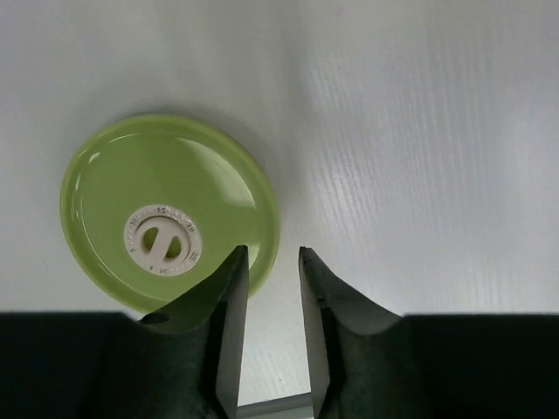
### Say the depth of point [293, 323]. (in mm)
222 mm

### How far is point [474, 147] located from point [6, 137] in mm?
245 mm

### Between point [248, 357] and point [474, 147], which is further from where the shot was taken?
point [248, 357]

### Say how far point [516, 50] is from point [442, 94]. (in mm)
37 mm

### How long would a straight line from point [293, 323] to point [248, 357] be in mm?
43 mm

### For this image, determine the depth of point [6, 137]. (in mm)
176 mm

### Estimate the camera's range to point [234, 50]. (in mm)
159 mm

